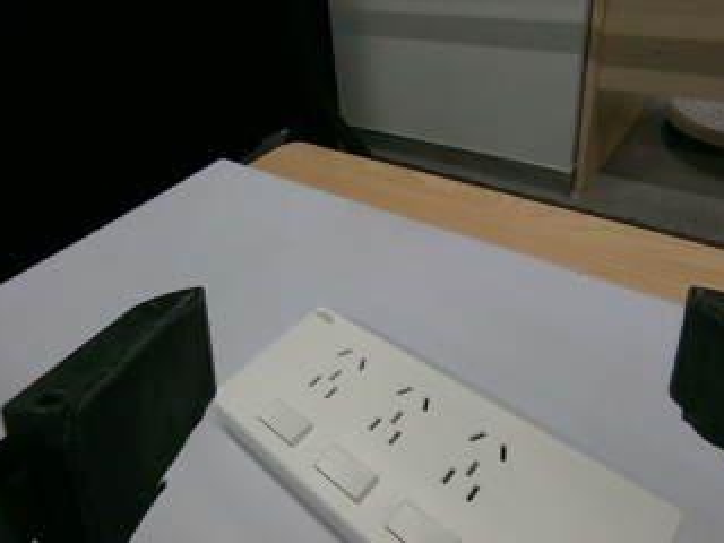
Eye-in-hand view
Give the 3D distance separating the point at 718,66 and the point at 589,75. Measure in mm. 285 mm
Please report the distance between the lens and the point at 401,372. Measure in mm. 257 mm
between the point at 718,66 and the point at 670,209 which is further from camera The point at 670,209
How far is the point at 550,356 located from the point at 582,69? Measure in mm. 1214 mm
distance camera the point at 589,75
Measure in mm. 1233 mm
Please tell me the depth of the point at 550,356 as seen from the camera. Measure in mm. 276 mm
Which has the larger distance to the camera, the point at 598,238 or the point at 582,69? The point at 582,69
what is distance between the point at 598,238 and the point at 401,372
Measure in mm. 219 mm
